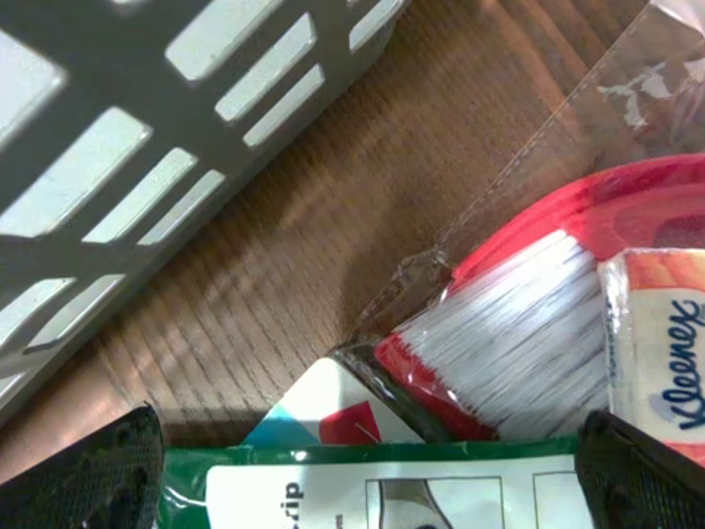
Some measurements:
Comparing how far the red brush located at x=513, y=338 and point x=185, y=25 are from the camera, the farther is the red brush located at x=513, y=338.
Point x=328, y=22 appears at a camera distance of 0.10 m.
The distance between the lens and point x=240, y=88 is 0.10 m.
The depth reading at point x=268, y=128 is 0.13 m.
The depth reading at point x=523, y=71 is 0.17 m.
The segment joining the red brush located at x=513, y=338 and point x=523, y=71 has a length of 0.10 m.
